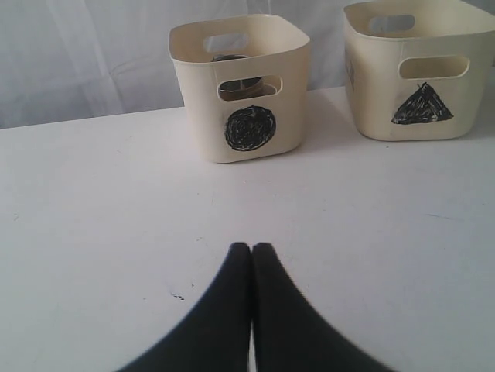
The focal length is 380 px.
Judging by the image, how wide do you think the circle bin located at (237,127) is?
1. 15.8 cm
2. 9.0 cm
1. 15.8 cm

